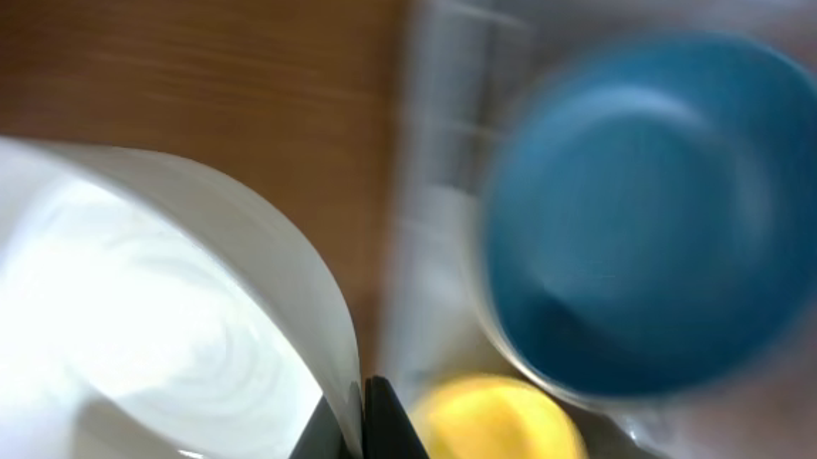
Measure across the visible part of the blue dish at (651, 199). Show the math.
True span ~ 19.5 cm
Edges: (649, 39), (649, 395)
Apparent span = 395 - 39 = 356 px
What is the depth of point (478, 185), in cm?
31.3
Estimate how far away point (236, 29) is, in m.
0.28
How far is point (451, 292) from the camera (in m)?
0.32
